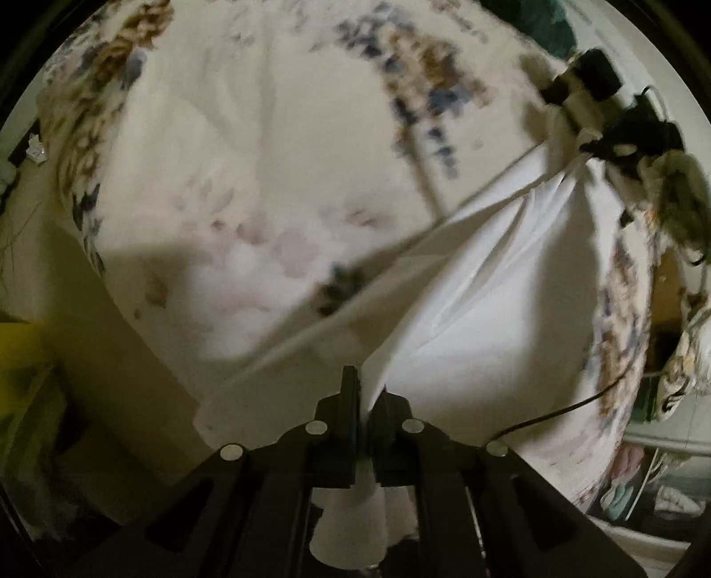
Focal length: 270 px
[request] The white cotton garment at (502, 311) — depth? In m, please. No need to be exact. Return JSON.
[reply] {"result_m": 0.16}
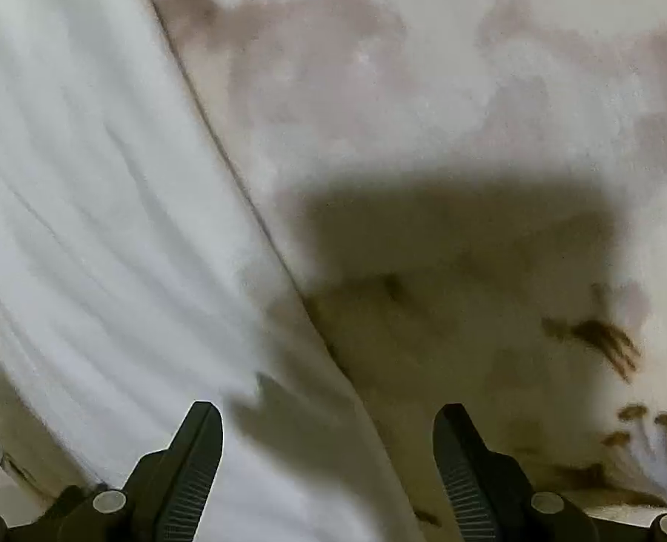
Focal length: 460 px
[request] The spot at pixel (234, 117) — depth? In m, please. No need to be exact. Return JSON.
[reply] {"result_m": 0.12}
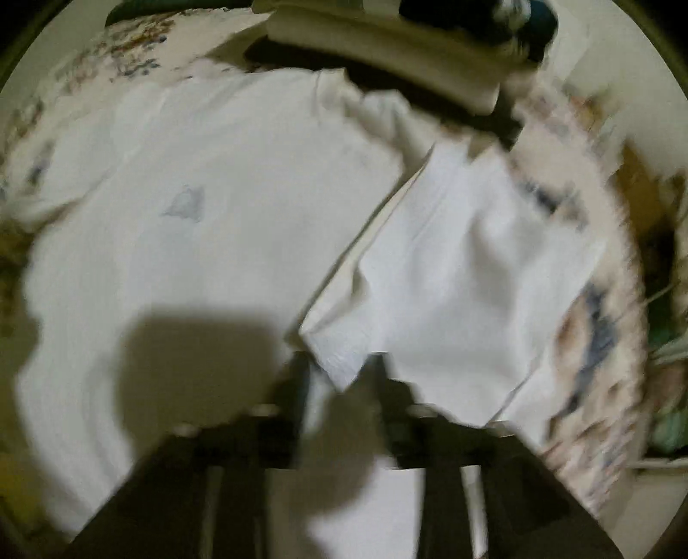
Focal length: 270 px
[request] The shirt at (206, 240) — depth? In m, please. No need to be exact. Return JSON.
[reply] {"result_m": 0.11}
